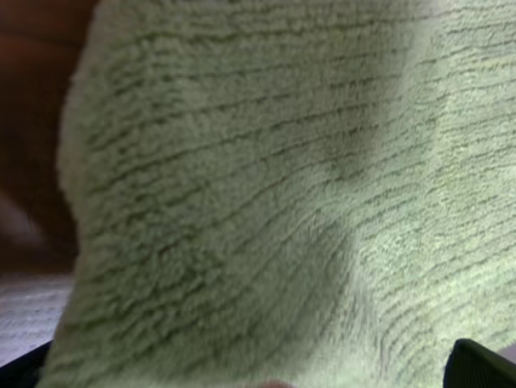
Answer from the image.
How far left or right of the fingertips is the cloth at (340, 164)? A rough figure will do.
28mm to the right

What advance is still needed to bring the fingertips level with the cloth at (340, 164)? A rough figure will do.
59mm

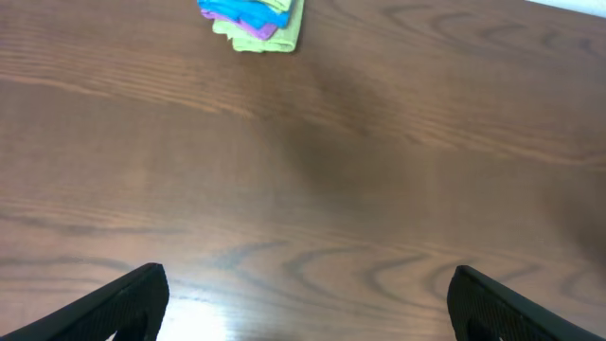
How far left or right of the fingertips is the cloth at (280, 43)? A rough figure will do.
38mm to the left

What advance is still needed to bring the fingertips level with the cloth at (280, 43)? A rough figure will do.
435mm

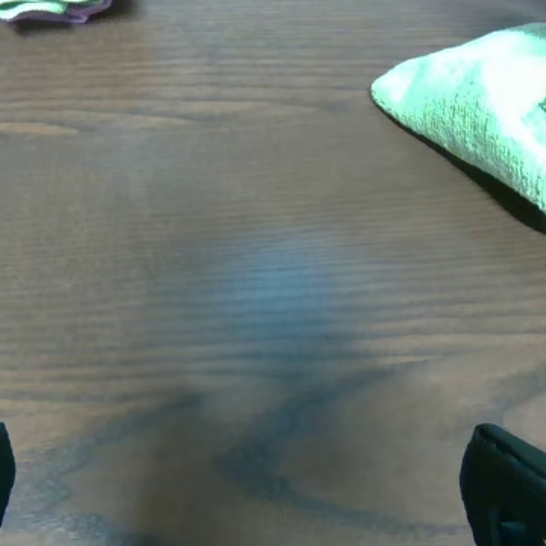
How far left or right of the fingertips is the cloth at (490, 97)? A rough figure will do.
144mm to the right

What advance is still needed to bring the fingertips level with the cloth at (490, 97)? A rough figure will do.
219mm

